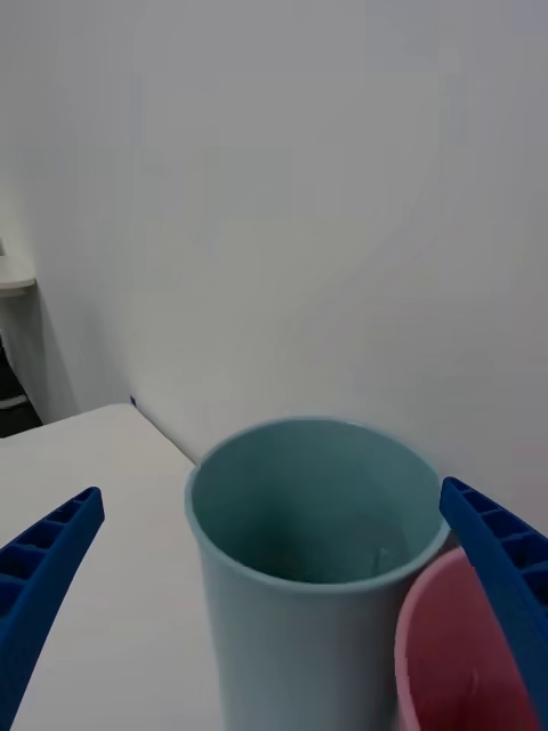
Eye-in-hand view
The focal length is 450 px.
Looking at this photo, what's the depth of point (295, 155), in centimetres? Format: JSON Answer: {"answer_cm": 35.1}
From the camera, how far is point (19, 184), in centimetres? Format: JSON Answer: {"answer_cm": 118.1}
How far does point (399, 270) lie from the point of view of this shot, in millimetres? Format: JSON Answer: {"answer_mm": 301}
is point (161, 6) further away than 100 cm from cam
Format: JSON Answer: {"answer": false}
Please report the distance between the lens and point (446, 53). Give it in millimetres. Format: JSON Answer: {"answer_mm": 239}
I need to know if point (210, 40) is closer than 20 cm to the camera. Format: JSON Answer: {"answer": false}
